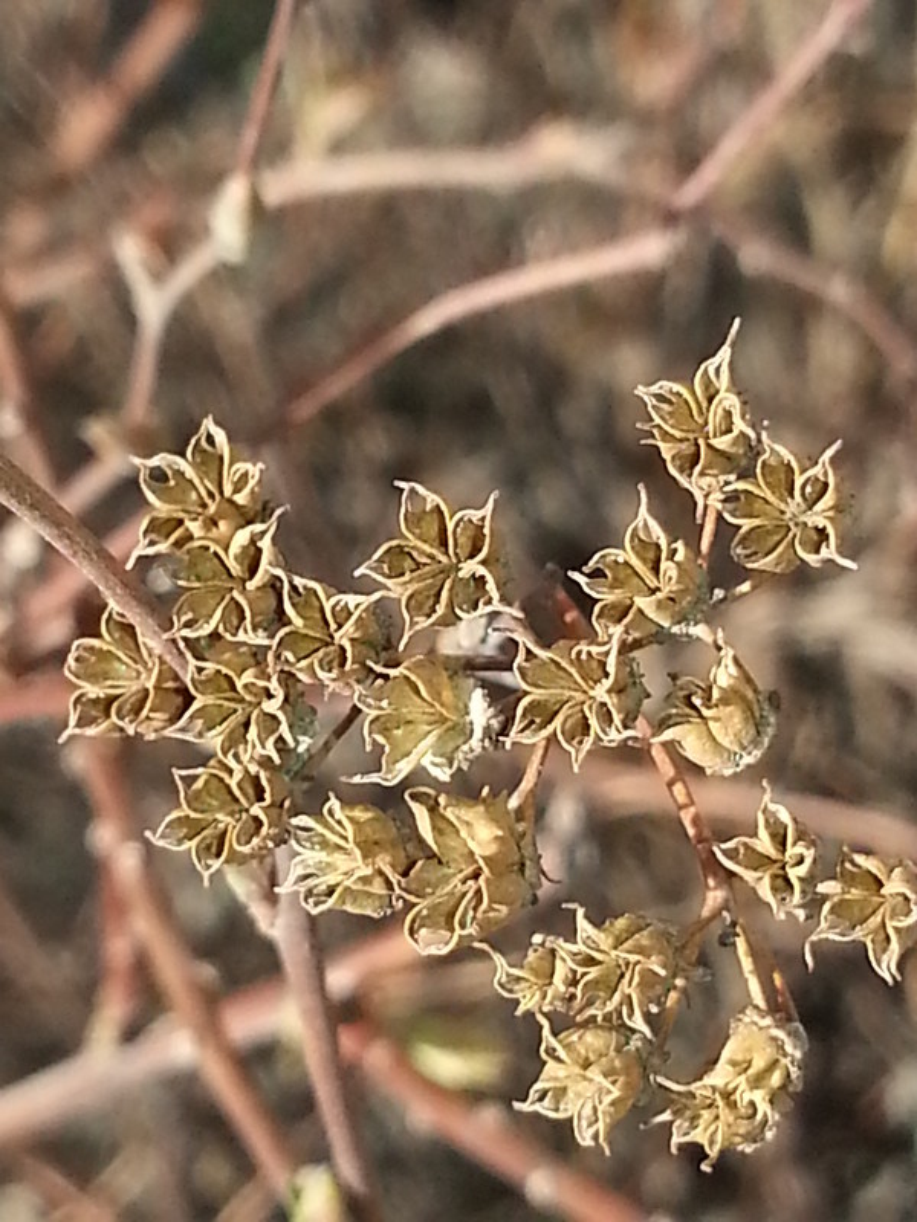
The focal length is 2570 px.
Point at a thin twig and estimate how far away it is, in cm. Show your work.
Pixel: (181, 966)
Edge pixels: (84, 746), (281, 1199)
Span in the image = sqrt((281 - 84)**2 + (1199 - 746)**2) = 494 px
Real span ~ 3.1 cm
Distance from the camera = focal length * real span / span in the image = 2570 * 3.1 / 494 = 16.1 cm
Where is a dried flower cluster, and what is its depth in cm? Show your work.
Pixel: (471, 717)
Edge pixels: (141, 539), (893, 967)
Span in the image = sqrt((893 - 141)**2 + (967 - 539)**2) = 865 px
Real span ~ 3.7 cm
Distance from the camera = focal length * real span / span in the image = 2570 * 3.7 / 865 = 11.0 cm
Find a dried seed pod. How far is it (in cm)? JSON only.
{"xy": [702, 425], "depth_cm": 11.2}
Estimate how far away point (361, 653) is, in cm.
10.8
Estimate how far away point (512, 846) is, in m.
0.109
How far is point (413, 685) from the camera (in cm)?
10.9
